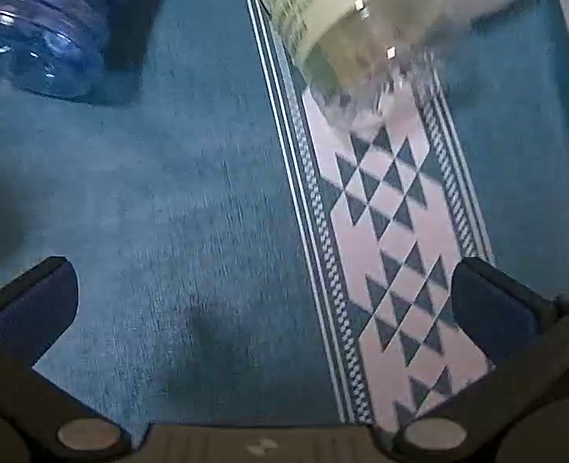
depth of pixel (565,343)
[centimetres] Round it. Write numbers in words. Eight centimetres.
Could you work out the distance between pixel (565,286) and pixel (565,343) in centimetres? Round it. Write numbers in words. Fifteen centimetres.
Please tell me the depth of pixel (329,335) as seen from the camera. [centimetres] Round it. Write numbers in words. Twenty-two centimetres.
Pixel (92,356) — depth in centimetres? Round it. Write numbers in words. Twenty-two centimetres.
